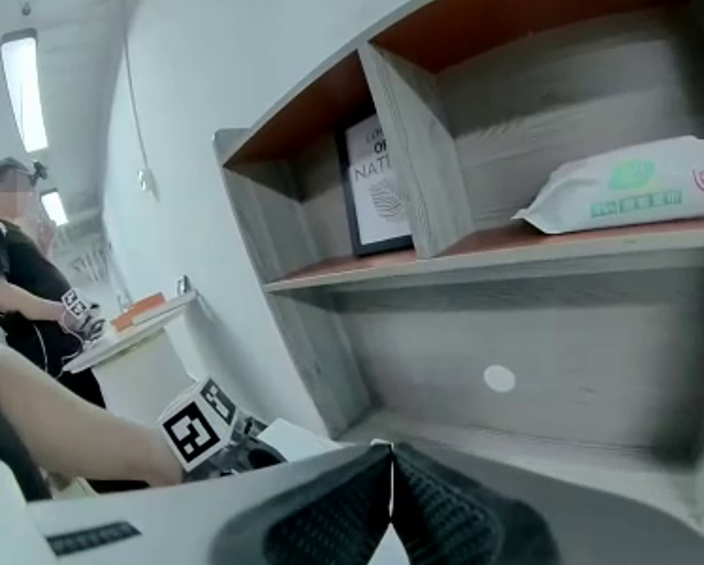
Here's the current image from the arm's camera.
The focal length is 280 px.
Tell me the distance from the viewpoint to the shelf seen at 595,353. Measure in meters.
0.276m.
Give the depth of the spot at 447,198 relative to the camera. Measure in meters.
0.287m.
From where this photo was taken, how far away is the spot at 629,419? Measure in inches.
10.1in.
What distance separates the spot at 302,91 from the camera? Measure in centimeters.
27.5cm.
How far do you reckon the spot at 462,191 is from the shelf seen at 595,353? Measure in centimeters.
26.9cm.
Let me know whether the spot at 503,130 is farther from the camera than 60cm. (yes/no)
No.
